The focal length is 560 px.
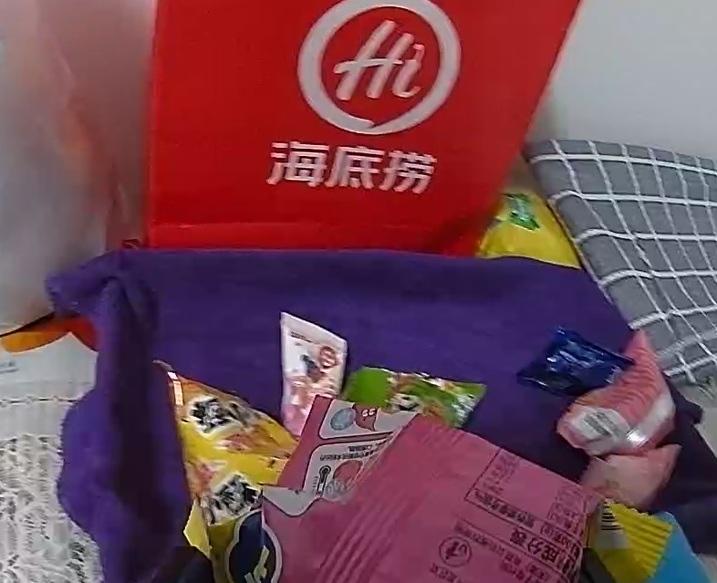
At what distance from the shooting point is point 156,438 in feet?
0.791

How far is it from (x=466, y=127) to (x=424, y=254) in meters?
0.088

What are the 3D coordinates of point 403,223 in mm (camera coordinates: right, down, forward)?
(28, -44, 352)

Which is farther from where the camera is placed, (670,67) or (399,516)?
(670,67)

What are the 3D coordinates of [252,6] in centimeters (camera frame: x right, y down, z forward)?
(-4.9, -13.5, 23.6)

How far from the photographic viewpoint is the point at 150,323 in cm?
29.1

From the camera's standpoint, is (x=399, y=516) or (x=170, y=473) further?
(x=170, y=473)

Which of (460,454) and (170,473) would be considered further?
(170,473)

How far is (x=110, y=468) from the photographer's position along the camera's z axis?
19.1cm

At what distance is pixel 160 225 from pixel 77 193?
5.2cm

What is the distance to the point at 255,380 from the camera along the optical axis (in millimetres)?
287

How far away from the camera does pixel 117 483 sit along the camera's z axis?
188 mm

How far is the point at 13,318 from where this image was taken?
0.886 ft

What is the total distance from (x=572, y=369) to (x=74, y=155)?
294 millimetres

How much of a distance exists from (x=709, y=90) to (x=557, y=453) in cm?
49.0

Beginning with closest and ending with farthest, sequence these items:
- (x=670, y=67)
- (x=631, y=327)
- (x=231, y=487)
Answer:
(x=231, y=487)
(x=631, y=327)
(x=670, y=67)

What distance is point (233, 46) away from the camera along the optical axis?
247 millimetres

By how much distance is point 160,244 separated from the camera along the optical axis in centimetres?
30.5

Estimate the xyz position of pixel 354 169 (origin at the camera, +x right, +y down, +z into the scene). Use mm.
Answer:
(-3, -70, 317)

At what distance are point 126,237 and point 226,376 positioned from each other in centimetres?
13.2

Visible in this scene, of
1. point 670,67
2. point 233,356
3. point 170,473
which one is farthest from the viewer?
point 670,67

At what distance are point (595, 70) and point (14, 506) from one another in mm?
547

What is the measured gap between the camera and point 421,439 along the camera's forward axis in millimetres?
113
